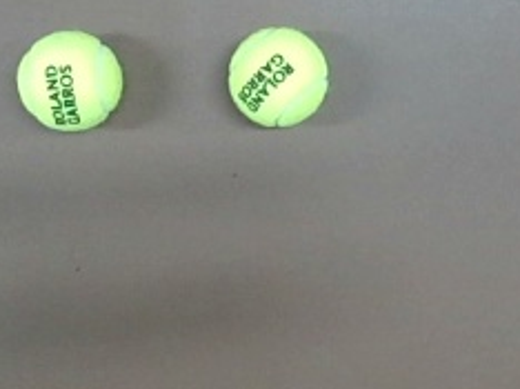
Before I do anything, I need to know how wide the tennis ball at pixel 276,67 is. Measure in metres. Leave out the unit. 0.065
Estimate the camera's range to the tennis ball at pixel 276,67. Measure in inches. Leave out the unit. 22.2
